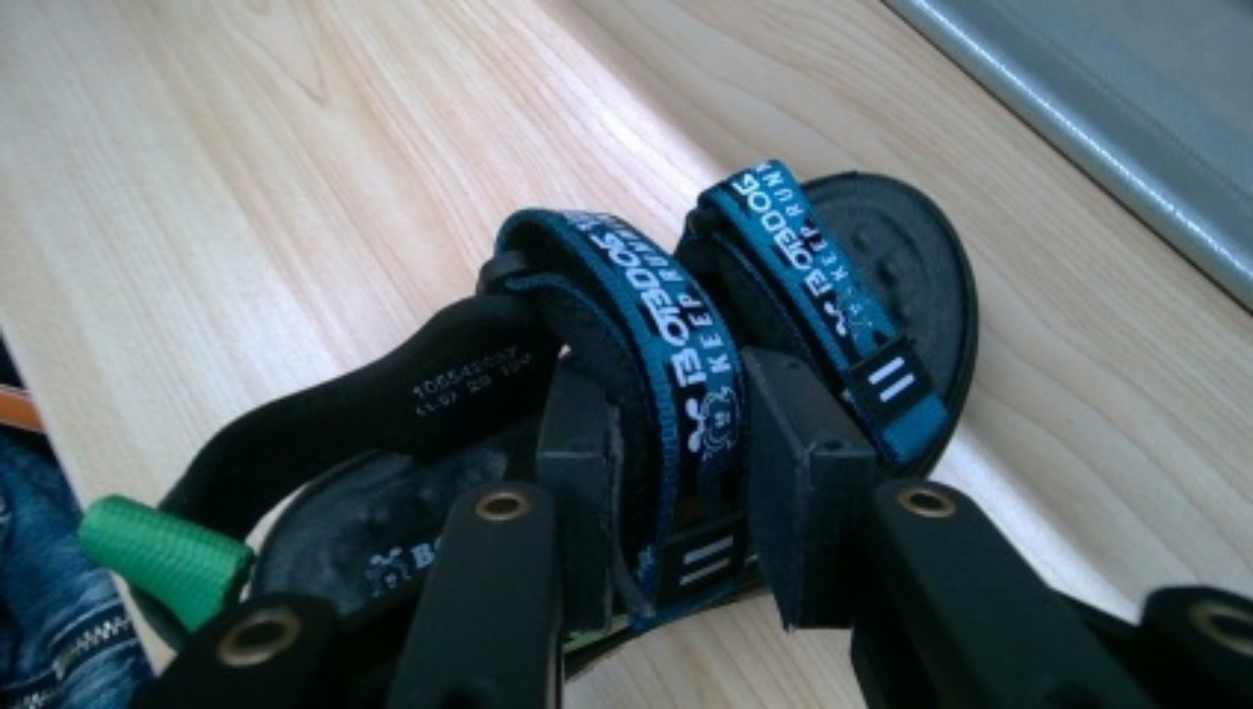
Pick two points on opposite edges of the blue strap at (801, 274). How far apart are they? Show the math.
Physical size ~ 5.9 cm
Edges: (718, 184), (942, 428)
Size in the image = sqrt((942 - 718)**2 + (428 - 184)**2) = 331 px
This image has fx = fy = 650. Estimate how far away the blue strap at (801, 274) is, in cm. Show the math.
Distance = focal length * physical size / size in the image = 650 * 5.9 / 331 = 11.6 cm
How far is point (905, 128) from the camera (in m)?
0.202
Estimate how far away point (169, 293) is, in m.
0.204
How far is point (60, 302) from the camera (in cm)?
20.6
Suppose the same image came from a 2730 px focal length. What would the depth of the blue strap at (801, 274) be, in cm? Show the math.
Distance = focal length * physical size / size in the image = 2730 * 5.9 / 331 = 48.7 cm
